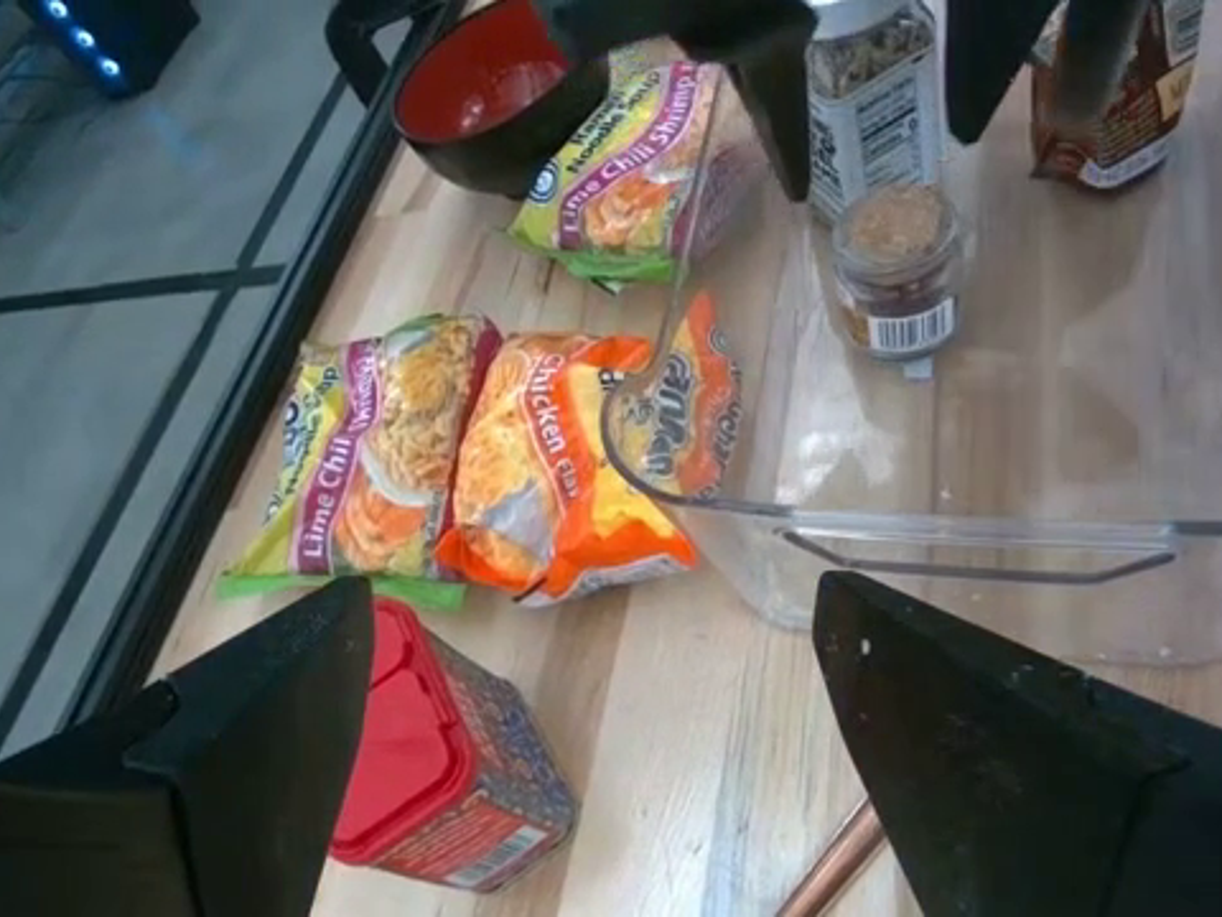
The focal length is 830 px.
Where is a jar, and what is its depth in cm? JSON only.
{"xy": [897, 230], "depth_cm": 26.8}
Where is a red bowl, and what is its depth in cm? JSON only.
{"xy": [479, 98], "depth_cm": 45.0}
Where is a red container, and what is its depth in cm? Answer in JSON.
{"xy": [462, 806], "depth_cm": 21.6}
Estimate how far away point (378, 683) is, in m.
0.232
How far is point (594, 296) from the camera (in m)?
0.391
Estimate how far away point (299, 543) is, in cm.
34.9
